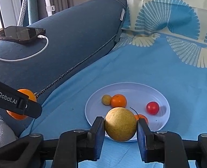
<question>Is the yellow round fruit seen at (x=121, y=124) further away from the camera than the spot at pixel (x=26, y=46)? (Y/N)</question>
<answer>N.</answer>
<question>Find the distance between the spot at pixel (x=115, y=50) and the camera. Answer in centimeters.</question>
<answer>Approx. 69.6 centimeters.</answer>
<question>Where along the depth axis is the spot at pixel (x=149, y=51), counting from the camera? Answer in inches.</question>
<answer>Approx. 27.6 inches.</answer>
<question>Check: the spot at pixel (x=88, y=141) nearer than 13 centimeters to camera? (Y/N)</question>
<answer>Y.</answer>
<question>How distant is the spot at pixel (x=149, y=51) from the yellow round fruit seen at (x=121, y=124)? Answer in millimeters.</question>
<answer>Approx. 606 millimeters.</answer>
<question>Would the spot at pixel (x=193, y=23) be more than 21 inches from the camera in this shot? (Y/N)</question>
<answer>Y.</answer>
